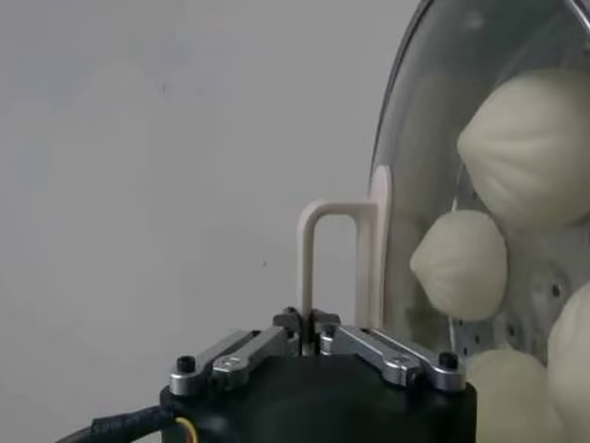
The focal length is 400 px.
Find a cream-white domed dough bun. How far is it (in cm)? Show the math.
Location: (458, 264)
Opposite edges: (424, 289), (505, 244)
Apparent span = √((505 − 424)² + (289 − 244)²) = 93 px
Actual span ≈ 6.0 cm
Depth = focal length × actual span / apparent span = 400 × 6.0 / 93 = 25.8 cm
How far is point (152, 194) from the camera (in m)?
0.518
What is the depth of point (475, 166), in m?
0.229
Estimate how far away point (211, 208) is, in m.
0.520
